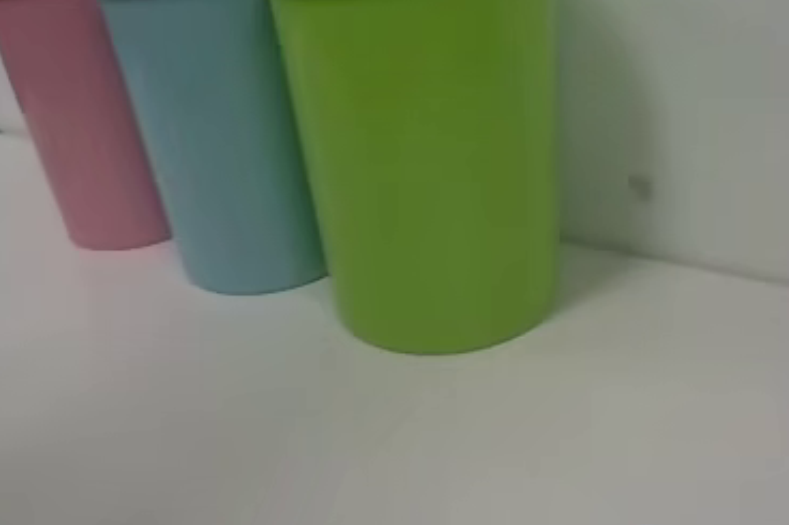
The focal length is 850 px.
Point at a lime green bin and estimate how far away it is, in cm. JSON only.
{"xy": [425, 101], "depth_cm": 43.6}
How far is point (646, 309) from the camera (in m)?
0.524
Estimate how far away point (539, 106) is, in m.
0.465
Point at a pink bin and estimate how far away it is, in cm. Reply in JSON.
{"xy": [56, 50], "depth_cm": 63.8}
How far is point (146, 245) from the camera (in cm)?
73.2
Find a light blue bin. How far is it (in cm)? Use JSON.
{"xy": [200, 54], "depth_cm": 52.6}
